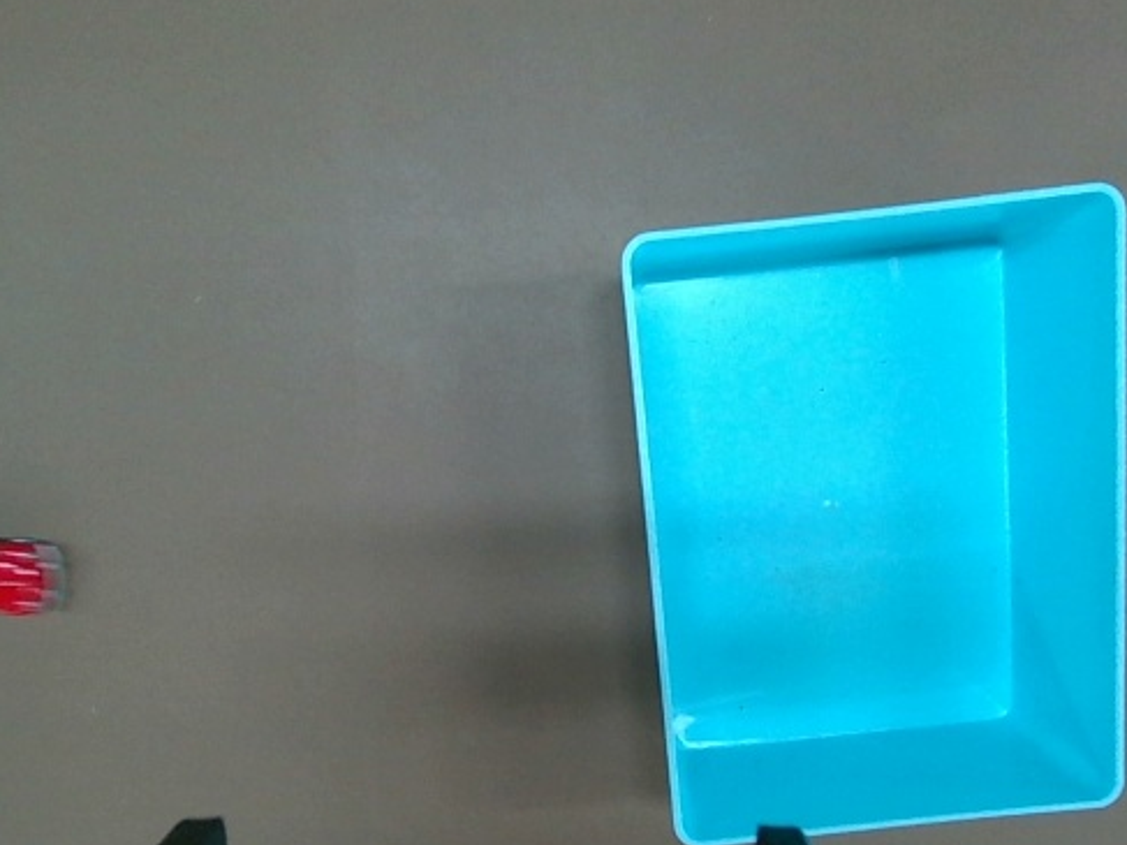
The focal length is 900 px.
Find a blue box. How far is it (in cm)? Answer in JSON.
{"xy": [880, 392], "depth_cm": 53.4}
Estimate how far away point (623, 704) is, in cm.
57.0
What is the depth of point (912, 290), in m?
0.52
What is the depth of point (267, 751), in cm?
57.8
